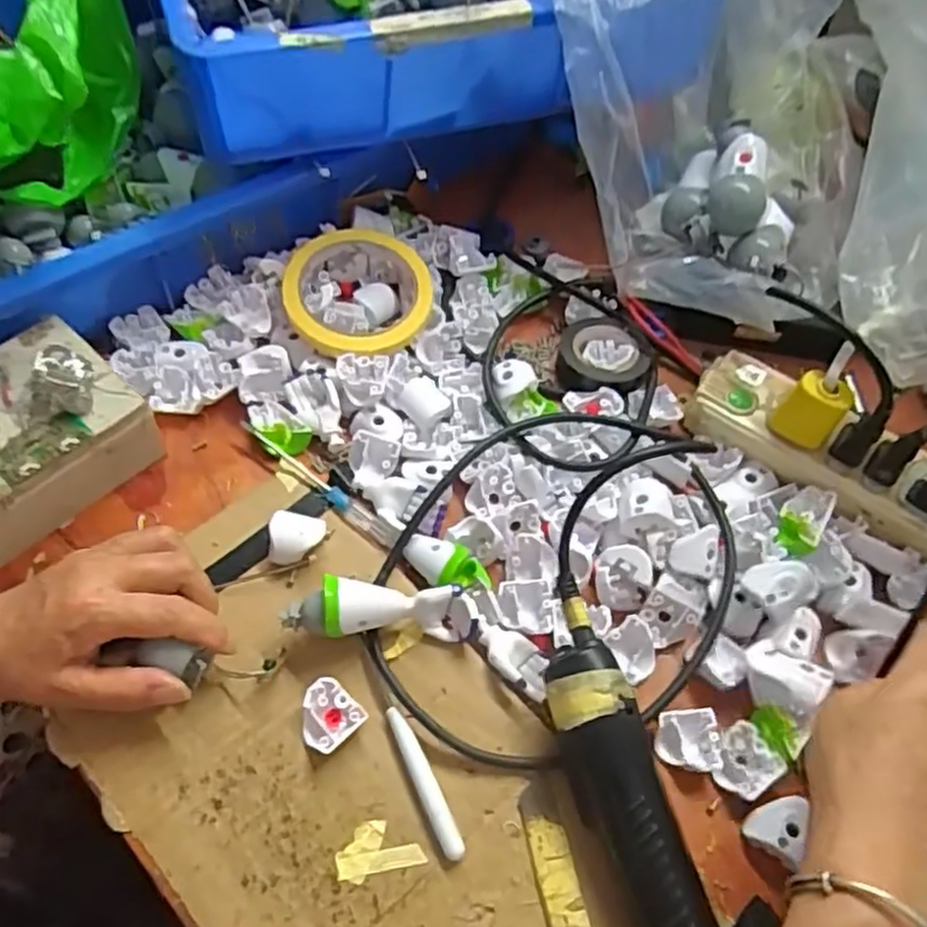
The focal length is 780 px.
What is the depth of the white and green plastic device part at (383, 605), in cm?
42.4
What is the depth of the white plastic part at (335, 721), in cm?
41.0
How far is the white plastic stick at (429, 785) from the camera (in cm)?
39.5
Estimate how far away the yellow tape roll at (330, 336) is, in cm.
52.9
